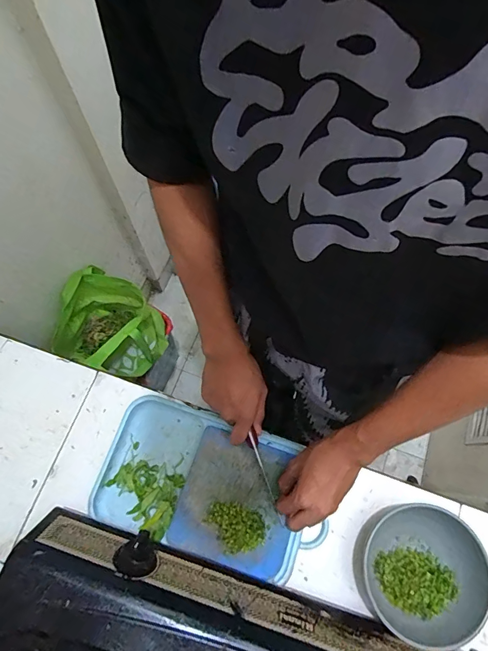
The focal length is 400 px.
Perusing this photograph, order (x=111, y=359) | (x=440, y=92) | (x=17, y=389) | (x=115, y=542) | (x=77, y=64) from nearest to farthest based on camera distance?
1. (x=440, y=92)
2. (x=115, y=542)
3. (x=17, y=389)
4. (x=77, y=64)
5. (x=111, y=359)

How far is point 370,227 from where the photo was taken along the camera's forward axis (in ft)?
0.874

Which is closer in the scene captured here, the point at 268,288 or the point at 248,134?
the point at 248,134

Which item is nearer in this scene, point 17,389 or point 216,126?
point 216,126

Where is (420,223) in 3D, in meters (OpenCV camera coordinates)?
(0.116, -0.067, 0.264)

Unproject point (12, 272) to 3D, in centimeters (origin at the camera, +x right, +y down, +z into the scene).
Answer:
(-48.5, -11.1, 84.4)

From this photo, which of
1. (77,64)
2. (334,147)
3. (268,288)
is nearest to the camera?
(334,147)

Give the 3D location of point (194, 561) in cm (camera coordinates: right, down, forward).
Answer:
(-6.9, 32.6, 55.8)

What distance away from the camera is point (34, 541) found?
0.490 m

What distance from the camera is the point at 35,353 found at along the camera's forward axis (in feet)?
2.212

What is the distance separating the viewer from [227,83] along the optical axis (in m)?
0.268

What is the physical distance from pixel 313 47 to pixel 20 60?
765 mm

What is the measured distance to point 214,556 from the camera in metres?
0.558

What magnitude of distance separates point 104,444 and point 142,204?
751 millimetres

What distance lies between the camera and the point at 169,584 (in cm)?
49.1

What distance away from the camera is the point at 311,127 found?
0.774 ft

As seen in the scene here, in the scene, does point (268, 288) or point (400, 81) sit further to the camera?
point (268, 288)

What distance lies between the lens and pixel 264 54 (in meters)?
0.231

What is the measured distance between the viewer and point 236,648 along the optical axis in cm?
44.6

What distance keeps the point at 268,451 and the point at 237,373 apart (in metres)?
0.146

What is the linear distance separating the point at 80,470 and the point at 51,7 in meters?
0.738

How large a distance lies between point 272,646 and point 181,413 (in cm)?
31.6

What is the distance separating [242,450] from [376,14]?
0.539 metres
